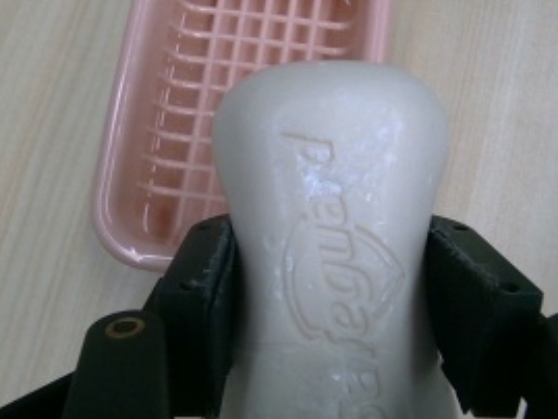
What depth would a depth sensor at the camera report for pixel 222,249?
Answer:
80 mm, roughly.
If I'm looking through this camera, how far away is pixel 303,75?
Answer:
The camera is 81 mm from pixel 303,75.
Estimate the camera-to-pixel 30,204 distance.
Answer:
It's roughly 175 mm from the lens.
